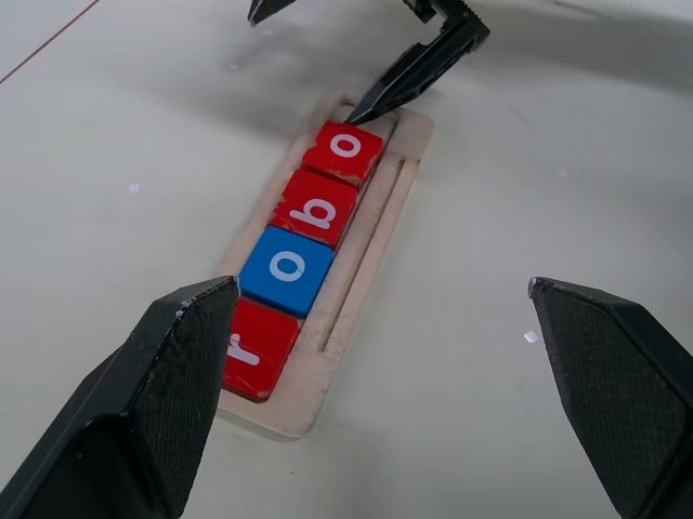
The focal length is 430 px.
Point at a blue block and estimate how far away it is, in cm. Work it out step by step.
Location: (287, 265)
Opposite edges: (250, 255), (321, 285)
Span in pixels = √((321 - 250)² + (285 - 255)²) = 77 px
True span ≈ 3.1 cm
Depth = focal length × true span / span in pixels = 430 × 3.1 / 77 = 17.3 cm
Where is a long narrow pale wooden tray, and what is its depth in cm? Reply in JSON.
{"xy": [289, 411], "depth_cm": 14.6}
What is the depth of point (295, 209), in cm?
18.1
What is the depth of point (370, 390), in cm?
15.0
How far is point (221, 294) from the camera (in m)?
0.089
